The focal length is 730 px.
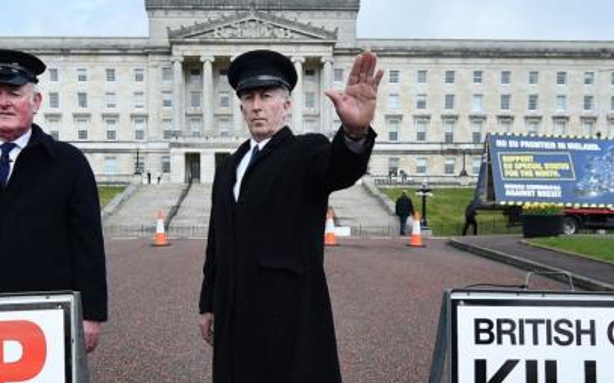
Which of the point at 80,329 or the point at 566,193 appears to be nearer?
the point at 80,329

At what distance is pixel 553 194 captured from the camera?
3139 centimetres

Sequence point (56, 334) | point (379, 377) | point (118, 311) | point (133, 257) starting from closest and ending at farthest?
point (56, 334) → point (379, 377) → point (118, 311) → point (133, 257)

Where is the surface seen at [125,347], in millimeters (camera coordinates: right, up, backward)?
(-1966, -1697, -7650)

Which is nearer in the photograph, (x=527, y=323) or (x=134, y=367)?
(x=527, y=323)

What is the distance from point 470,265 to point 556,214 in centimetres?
1129

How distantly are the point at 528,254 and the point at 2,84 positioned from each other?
1763 centimetres

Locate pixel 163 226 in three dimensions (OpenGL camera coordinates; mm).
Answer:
(-5527, -1365, -27631)

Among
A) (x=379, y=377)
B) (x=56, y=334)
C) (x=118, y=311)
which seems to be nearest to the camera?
(x=56, y=334)

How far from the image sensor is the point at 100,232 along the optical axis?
3958mm

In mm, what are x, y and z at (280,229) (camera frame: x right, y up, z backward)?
(-126, -180, -3367)

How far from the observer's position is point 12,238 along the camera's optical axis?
145 inches

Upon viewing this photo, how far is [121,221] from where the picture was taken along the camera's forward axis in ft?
130

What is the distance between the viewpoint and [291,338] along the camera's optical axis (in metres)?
3.29

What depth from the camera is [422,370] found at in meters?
6.74

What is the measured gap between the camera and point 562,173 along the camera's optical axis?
104 ft

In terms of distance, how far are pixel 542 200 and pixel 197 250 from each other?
15.8 m

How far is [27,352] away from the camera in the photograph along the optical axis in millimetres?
2848

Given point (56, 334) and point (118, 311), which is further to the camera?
point (118, 311)

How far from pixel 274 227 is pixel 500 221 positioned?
3408cm

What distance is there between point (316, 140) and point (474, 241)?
22.8 meters

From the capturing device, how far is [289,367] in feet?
10.7

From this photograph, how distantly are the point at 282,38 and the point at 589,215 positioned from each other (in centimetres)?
5094
